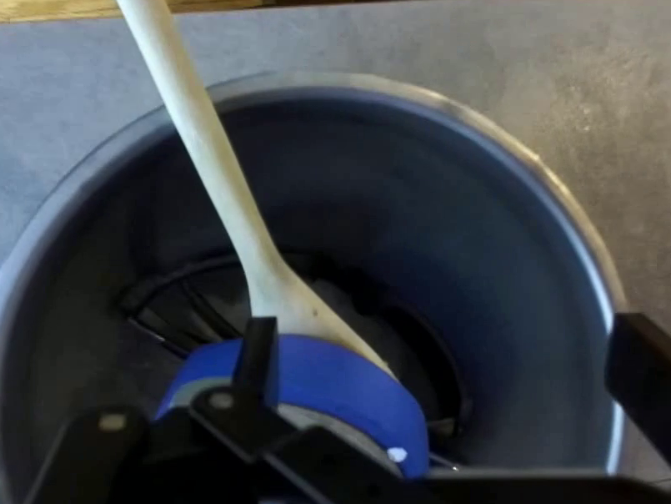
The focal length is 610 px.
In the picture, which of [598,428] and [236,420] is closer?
[236,420]

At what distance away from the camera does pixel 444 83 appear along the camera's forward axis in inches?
10.38

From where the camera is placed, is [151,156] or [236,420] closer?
[236,420]

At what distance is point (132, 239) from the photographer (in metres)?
0.197

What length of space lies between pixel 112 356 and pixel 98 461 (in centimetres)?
12.2

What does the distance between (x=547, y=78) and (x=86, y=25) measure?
193 millimetres

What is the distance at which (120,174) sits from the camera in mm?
172

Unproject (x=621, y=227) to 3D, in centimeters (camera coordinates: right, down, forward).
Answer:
(12.7, -1.1, 27.5)

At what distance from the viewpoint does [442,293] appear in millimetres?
230

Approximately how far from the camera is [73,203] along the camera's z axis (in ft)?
0.552

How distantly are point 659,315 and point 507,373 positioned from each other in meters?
0.098

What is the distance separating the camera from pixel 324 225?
22.4 centimetres

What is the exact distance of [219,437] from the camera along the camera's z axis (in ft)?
0.344

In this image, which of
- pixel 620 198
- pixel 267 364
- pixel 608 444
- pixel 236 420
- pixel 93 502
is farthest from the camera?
pixel 620 198

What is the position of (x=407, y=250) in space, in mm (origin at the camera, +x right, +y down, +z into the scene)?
(27, 0, 228)

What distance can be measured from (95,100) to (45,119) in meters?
0.021

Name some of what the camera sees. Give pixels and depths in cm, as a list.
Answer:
- wooden utensil (203, 137): 16.6 cm
- blue masking tape (344, 376): 17.9 cm

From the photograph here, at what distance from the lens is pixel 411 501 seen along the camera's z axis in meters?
0.081
